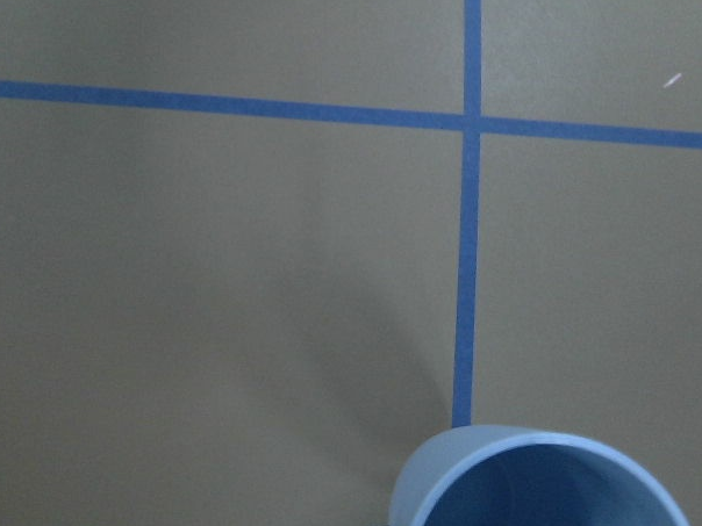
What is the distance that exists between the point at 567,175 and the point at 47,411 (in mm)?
304

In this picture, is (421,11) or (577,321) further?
(421,11)

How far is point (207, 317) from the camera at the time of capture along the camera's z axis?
0.931ft

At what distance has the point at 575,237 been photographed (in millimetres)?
299

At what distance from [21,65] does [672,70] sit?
0.371 m

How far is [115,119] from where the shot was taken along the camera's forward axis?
0.298 metres

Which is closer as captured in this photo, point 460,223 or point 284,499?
point 284,499

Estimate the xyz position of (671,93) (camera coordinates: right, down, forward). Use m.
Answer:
(0.188, -0.100, 0.315)

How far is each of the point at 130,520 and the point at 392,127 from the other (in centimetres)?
24.6

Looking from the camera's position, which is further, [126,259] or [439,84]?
[439,84]

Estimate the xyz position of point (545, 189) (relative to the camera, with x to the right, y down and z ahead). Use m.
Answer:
(0.109, -0.041, 0.303)

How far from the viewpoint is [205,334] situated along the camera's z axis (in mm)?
283

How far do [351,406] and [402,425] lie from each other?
2.8 cm

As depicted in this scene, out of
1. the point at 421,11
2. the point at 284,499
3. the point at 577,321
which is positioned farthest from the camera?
the point at 421,11

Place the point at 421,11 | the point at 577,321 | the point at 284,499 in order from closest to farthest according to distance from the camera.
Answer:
the point at 284,499 → the point at 577,321 → the point at 421,11

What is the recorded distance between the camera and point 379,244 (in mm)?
294

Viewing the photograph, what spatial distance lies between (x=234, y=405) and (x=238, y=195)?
111 millimetres

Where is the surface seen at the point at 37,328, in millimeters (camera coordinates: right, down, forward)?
(-161, 33, 279)

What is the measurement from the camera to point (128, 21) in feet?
1.006

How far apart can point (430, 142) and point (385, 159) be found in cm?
2.8

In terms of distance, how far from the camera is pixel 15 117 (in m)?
0.295

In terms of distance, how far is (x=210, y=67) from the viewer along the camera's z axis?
305 mm

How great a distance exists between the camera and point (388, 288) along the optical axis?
29.0cm
